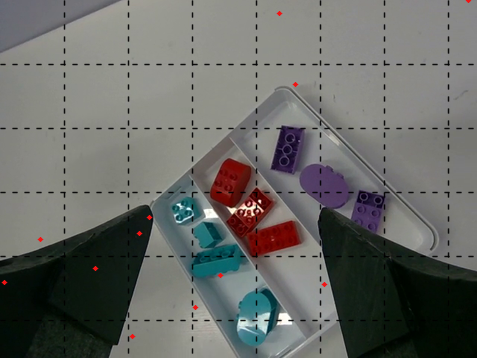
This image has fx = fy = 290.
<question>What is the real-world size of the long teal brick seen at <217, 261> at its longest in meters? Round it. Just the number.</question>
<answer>0.07</answer>
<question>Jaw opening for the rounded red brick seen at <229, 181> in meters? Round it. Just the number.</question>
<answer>0.04</answer>
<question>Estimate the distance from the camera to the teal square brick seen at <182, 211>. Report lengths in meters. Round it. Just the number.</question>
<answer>0.43</answer>
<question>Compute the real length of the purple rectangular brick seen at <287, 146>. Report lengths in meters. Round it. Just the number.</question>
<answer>0.06</answer>
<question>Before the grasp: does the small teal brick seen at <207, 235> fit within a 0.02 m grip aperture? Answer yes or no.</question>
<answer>No</answer>
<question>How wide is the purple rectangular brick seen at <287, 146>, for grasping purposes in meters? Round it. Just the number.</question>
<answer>0.03</answer>
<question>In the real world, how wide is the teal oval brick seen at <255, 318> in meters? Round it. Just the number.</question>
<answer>0.05</answer>
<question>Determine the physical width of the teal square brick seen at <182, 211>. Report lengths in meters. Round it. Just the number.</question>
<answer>0.04</answer>
